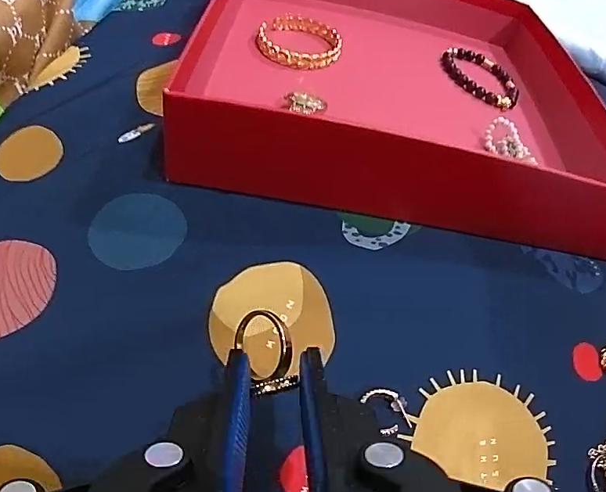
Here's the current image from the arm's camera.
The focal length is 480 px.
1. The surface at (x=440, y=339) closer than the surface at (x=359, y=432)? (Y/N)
N
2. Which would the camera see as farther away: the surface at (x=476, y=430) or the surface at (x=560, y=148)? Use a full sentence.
Ranking the surface at (x=476, y=430) and the surface at (x=560, y=148) by depth, the farther comes out as the surface at (x=560, y=148).
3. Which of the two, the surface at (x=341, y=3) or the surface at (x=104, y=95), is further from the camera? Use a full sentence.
Between the surface at (x=341, y=3) and the surface at (x=104, y=95), the more distant from the lens is the surface at (x=341, y=3).
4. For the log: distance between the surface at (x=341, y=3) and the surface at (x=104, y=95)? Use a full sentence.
From the surface at (x=341, y=3) to the surface at (x=104, y=95) it is 21.8 centimeters.
